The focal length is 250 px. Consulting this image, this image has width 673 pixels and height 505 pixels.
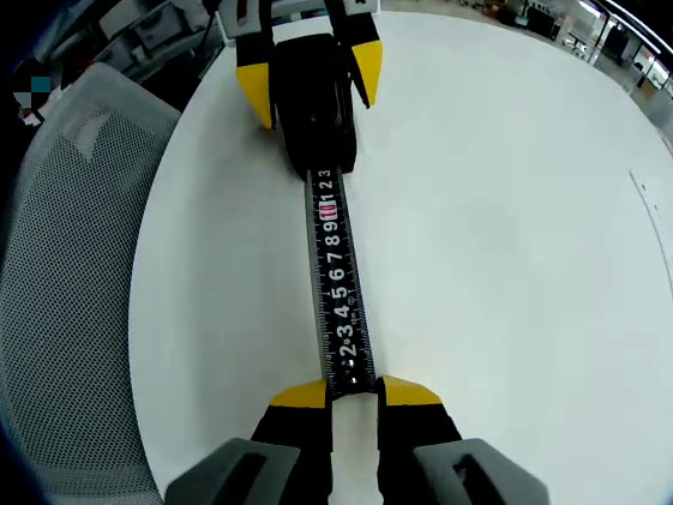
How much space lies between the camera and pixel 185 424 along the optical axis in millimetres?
122

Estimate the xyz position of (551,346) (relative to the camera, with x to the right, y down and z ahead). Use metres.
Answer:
(0.138, 0.060, 0.112)

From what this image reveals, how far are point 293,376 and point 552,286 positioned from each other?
178 mm

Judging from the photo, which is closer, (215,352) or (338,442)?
(338,442)

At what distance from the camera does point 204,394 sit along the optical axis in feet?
0.425

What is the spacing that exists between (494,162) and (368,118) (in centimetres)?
11.1

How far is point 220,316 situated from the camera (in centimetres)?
14.7

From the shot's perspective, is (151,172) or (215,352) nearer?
(215,352)

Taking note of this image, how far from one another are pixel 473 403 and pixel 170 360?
19.8 cm

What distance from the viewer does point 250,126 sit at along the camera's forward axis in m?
0.209

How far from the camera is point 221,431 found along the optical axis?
0.392 ft

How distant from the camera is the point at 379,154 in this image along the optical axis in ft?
0.579

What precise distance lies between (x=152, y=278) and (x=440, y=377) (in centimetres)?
21.6

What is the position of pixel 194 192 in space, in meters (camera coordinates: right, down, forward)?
(-0.121, -0.051, 0.188)

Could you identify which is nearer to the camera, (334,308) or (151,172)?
(334,308)

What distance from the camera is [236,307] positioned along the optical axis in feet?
0.484

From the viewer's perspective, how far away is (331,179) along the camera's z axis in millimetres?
152

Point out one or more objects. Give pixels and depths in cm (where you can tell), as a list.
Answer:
- mesh chair (67, 278)
- black tape measure case (313, 98): 12.6 cm
